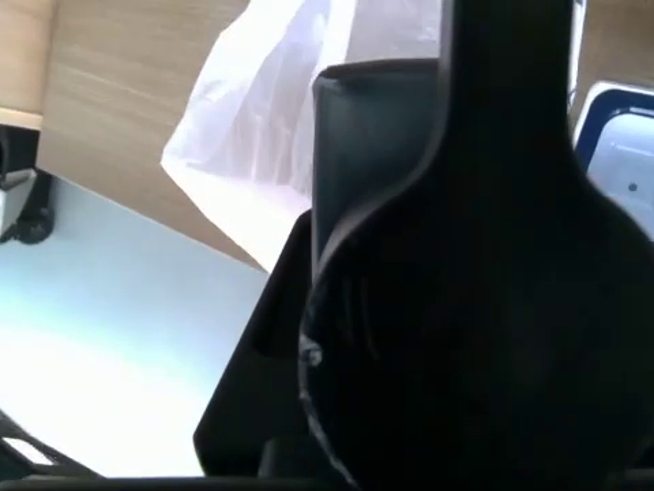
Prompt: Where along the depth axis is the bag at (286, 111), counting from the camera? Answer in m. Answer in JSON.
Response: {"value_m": 0.377}

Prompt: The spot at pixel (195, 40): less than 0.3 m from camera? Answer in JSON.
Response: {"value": false}

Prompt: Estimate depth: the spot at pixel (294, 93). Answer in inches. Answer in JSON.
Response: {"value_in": 14.7}

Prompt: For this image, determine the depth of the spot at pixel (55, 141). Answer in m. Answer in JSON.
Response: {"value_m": 0.605}

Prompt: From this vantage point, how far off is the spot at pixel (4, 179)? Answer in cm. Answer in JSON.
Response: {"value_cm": 158.1}

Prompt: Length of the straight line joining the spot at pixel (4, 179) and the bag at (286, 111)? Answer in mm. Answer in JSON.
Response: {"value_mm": 1607}

